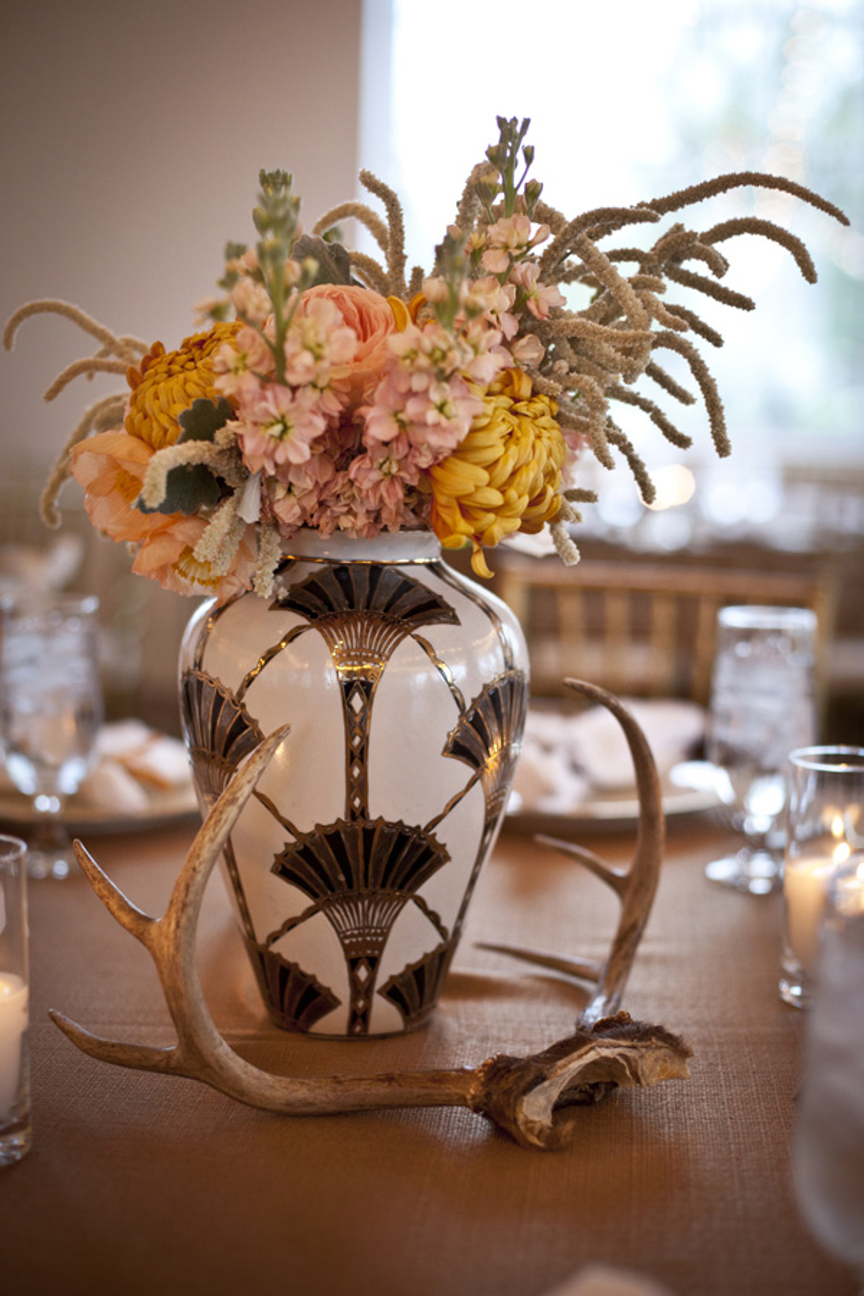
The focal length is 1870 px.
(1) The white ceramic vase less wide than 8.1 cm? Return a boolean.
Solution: False
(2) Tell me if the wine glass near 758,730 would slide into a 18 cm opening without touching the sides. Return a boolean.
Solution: True
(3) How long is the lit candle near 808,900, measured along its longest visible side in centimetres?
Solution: About 6.6 cm
